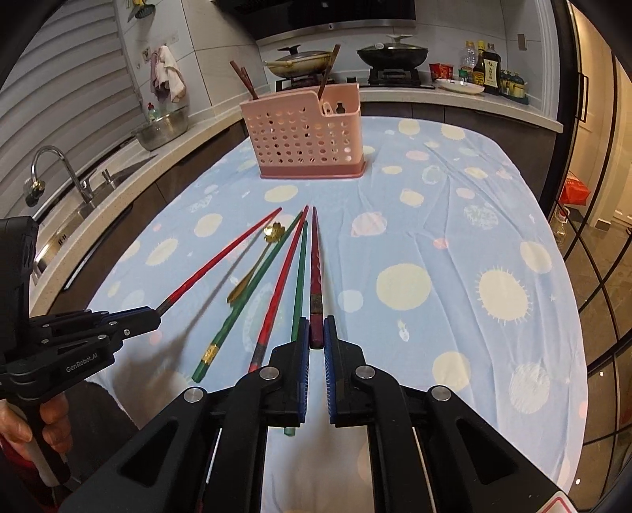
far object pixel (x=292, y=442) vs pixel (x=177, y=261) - Pixel (x=177, y=261).
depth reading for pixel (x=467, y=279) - 8.1 inches.
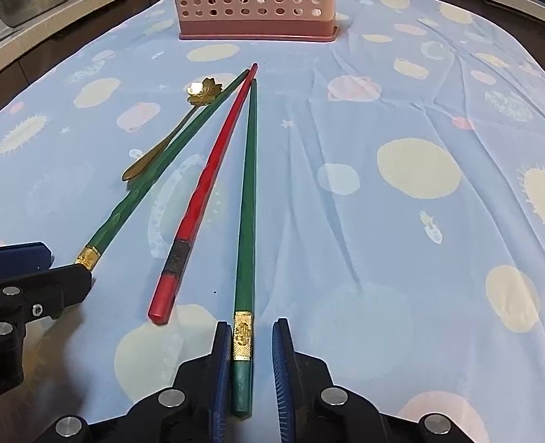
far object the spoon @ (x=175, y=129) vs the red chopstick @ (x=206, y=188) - The spoon.
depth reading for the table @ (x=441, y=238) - 5.8 inches.
